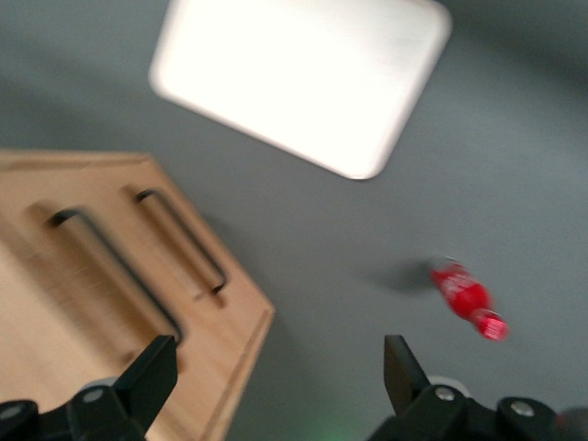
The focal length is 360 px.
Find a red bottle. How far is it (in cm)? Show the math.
Pixel: (464, 293)
Edges: (455, 312), (481, 286)
Apparent size = sqrt((481 - 455)^2 + (312 - 286)^2) = 37 px
True size: about 5.0 cm
Depth = focal length * true size / apparent size = 360 * 5.0 / 37 = 48.6 cm
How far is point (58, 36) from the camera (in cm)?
56.5
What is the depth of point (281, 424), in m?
0.666
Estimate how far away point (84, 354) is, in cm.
28.6
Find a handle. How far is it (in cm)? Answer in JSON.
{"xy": [68, 213], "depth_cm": 34.1}
